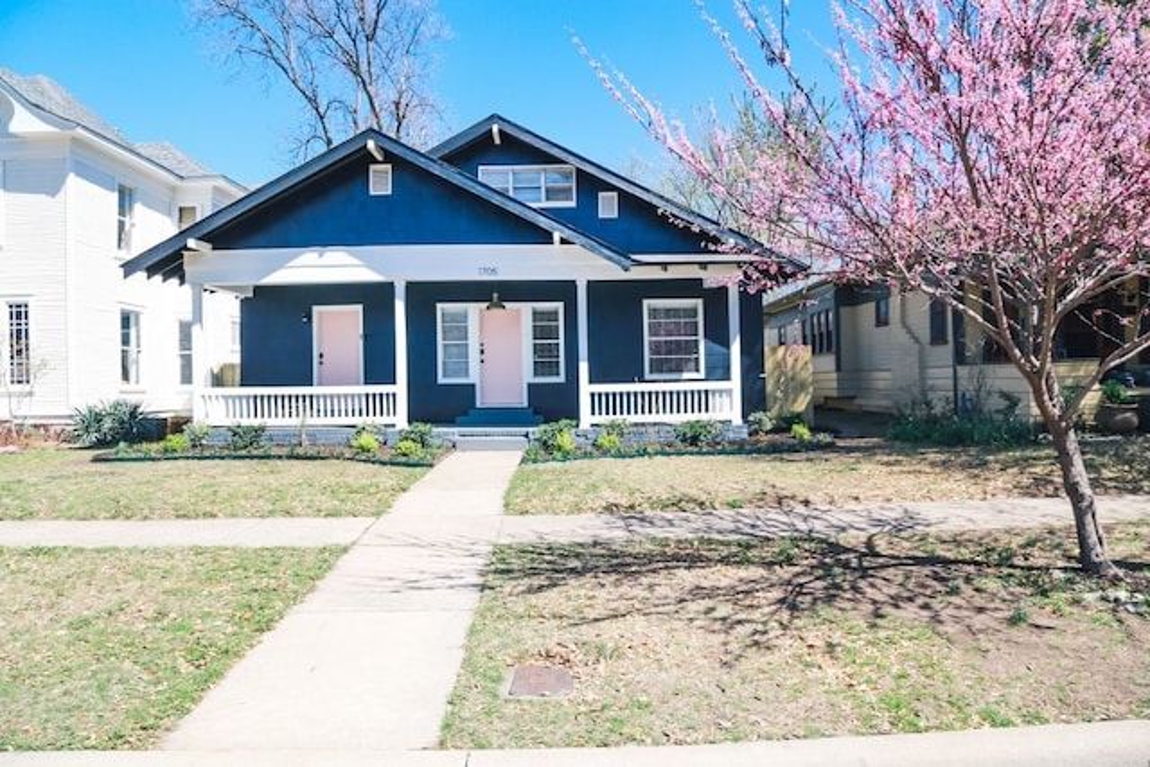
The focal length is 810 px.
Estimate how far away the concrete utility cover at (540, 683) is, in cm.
452.7
